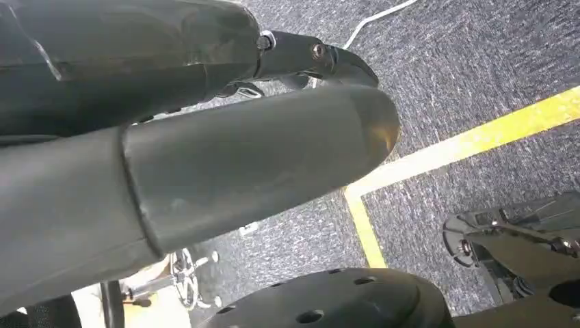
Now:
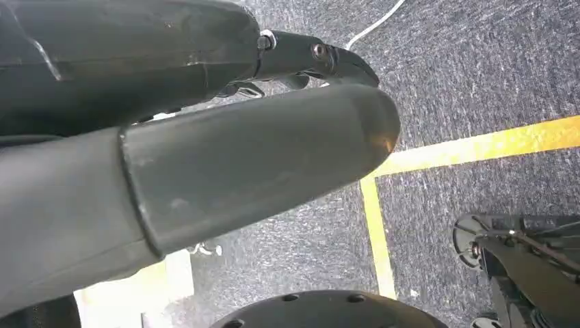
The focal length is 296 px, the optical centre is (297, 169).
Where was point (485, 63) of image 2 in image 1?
[438, 76]
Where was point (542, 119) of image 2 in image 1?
[497, 116]
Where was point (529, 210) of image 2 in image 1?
[507, 201]
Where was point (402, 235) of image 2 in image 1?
[397, 248]
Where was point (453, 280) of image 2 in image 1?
[453, 285]
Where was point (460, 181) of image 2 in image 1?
[439, 185]
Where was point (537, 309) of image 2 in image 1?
[518, 276]
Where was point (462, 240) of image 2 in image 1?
[453, 241]
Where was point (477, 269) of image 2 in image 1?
[473, 268]
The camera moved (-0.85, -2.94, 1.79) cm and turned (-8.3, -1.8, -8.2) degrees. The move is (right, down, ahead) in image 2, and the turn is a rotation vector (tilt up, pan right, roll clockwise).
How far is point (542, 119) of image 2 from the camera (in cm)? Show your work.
Same point in image 1: (497, 116)
Lens distortion: small
Corrected for the turn = (497, 116) rotated by (8.3, 1.8, 8.2) degrees = (526, 101)
Disparity in y = 101 - 119 = -18 px
Pixels from centre = 101 - 169 = -68 px
Depth = (focal length * move down - pixels from centre * move ahead) / disparity = (296 * (-2.94) - (-68) * 1.79) / (-18) = (-870.24 - (-121.72)) / (-18) = -748.52 / (-18) = 41.6 cm
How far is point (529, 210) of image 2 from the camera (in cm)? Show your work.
Same point in image 1: (507, 201)
Lens distortion: small
Corrected for the turn = (507, 201) rotated by (8.3, 1.8, 8.2) degrees = (515, 189)
Disparity in y = 189 - 210 = -21 px
Pixels from centre = 189 - 169 = 20 px
Depth = (focal length * move down - pixels from centre * move ahead) / disparity = (296 * (-2.94) - 20 * 1.79) / (-21) = (-870.24 - 35.8) / (-21) = -906.04 / (-21) = 43.1 cm
